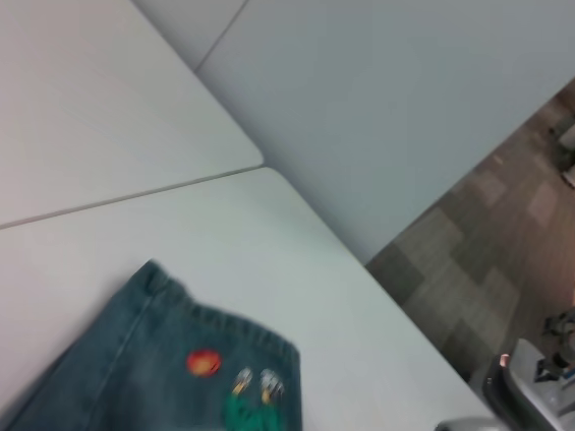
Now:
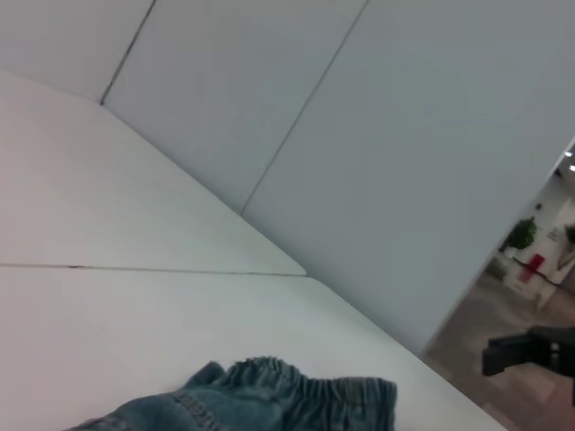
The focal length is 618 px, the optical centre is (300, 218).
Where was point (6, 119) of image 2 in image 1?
out of view
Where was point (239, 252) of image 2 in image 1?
[188, 145]
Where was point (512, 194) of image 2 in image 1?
[500, 116]
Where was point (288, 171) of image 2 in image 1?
[255, 32]
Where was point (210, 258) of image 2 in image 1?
[151, 167]
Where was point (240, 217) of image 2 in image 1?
[197, 75]
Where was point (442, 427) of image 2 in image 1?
[373, 370]
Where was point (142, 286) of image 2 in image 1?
[63, 242]
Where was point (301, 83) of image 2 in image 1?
out of view
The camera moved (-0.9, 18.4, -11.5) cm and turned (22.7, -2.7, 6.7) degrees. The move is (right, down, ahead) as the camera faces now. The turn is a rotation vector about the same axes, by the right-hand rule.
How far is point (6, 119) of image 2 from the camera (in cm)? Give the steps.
In image 1: out of view, so can't triangulate
Estimated depth ≈ 85.2 cm
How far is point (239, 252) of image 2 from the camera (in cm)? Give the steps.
In image 1: (188, 145)
Lens distortion: small
With the camera's turn undone = (188, 145) rotated by (-22.7, 2.7, -6.7) degrees = (221, 406)
Parallax in y = 406 − 252 = 154 px
Pixels from centre = 406 − 218 = 188 px
Depth = (focal length × move down − pixels from centre × move ahead) ÷ parallax = (618 × 18.4 − 188 × (-11.5)) ÷ 154 = (11371.2 − (-2162)) ÷ 154 = 13533.2 ÷ 154 = 87.9 cm
